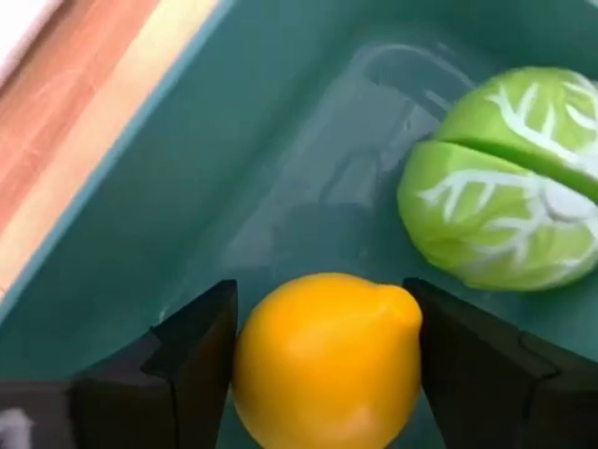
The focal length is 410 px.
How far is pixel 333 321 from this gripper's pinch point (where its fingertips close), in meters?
0.029

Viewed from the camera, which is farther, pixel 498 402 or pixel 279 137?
pixel 279 137

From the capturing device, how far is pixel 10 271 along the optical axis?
0.122 meters

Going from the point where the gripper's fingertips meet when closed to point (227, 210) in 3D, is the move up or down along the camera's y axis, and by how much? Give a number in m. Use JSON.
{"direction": "up", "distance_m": 0.023}

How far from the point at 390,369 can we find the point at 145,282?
0.075 metres

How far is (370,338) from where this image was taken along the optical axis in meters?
0.079

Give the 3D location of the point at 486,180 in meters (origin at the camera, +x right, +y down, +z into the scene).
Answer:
(0.037, -0.009, 0.081)

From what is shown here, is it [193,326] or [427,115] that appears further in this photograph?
[427,115]

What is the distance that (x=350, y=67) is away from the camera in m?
0.122

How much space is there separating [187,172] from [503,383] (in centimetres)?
9.0

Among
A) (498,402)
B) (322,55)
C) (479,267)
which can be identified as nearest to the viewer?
(498,402)

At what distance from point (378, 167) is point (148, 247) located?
0.234 feet

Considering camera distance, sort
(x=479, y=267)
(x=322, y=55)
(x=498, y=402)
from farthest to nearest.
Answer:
(x=322, y=55)
(x=479, y=267)
(x=498, y=402)

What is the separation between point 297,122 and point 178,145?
36 millimetres

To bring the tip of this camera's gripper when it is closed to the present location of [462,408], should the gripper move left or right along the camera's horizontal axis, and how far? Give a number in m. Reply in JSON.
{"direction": "right", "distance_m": 0.025}

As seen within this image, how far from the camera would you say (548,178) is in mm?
79

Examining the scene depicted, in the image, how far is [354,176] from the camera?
0.121 meters

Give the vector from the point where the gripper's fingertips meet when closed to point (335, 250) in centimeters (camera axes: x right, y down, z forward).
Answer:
(0.5, -1.1, 1.0)

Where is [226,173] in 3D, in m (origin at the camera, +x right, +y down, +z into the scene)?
(-0.022, -0.015, 0.119)

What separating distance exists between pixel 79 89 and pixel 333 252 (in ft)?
0.313

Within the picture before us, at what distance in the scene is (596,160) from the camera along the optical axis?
0.079 meters

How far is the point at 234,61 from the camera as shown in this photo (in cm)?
10.4

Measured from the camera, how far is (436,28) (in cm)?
11.9

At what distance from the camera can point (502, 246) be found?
83 mm

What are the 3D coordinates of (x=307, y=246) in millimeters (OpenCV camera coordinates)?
(2, 6, 119)

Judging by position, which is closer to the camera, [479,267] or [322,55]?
[479,267]

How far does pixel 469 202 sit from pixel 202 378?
0.202 feet
